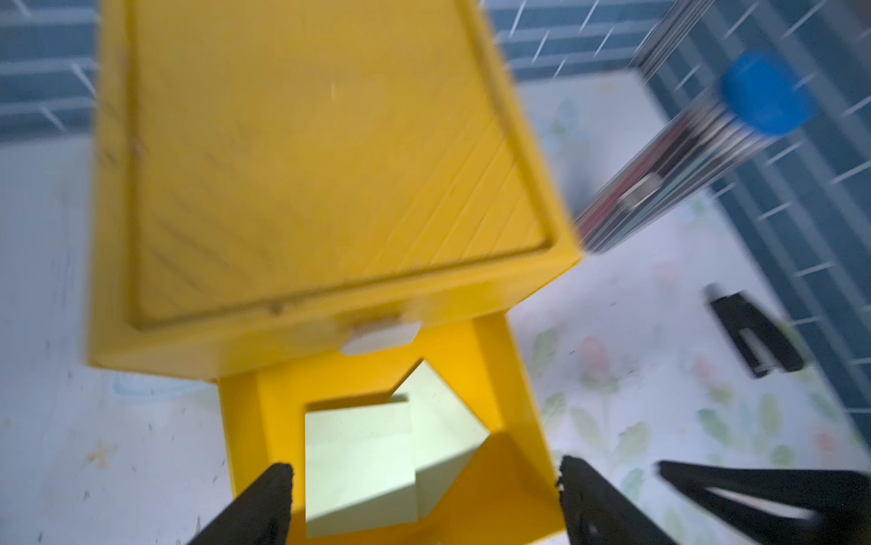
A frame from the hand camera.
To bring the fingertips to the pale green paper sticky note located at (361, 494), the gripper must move 4.4 centimeters to the left, 12.3 centimeters down and 6.7 centimeters forward.
